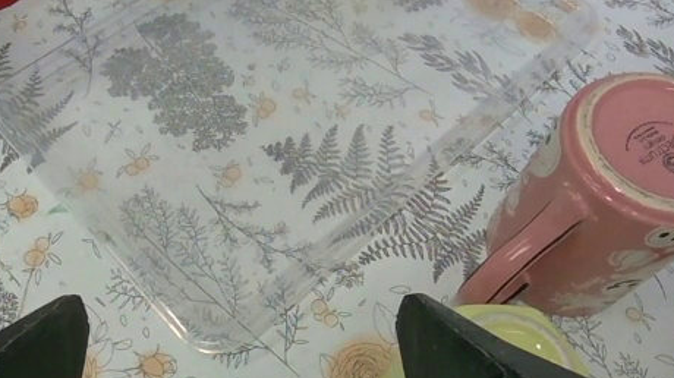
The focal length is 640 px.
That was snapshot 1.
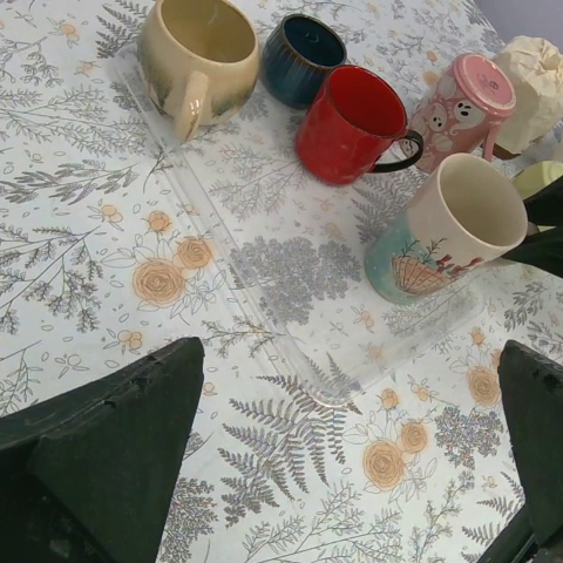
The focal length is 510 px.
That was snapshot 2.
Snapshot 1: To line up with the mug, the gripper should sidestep right.
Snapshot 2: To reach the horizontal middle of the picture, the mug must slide left.
